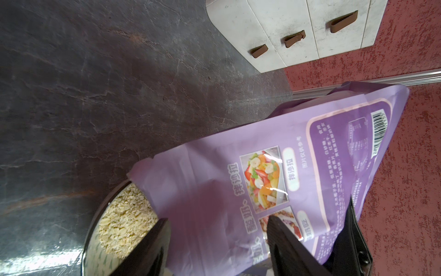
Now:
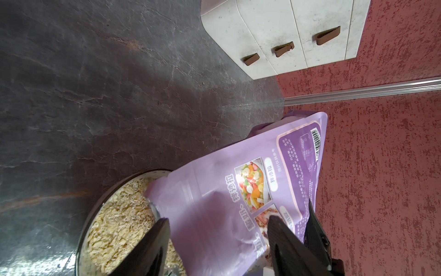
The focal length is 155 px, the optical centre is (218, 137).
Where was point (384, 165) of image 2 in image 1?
[401, 160]
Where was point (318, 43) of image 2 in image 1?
[332, 31]
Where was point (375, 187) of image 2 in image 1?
[390, 184]
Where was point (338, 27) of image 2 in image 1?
[356, 12]
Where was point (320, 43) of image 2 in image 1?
[334, 31]
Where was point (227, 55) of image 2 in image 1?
[233, 47]
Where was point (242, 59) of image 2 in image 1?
[250, 51]
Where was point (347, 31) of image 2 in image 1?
[365, 15]
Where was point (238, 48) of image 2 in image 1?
[246, 40]
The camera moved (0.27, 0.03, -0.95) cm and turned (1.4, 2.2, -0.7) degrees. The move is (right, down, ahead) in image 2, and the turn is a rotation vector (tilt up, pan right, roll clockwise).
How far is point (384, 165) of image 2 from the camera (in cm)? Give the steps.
In image 1: (401, 160)
Lens distortion: small
Without the rotation = (401, 160) rotated by (-1.4, -2.2, 0.7) degrees = (388, 165)
Disparity in x = 388 - 384 = 4 px, too small to triangulate
Estimated depth ~ 59.0 cm
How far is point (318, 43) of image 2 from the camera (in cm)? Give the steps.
In image 1: (332, 31)
Lens distortion: small, but non-square pixels can throw off triangulation
Estimated depth ~ 30.0 cm
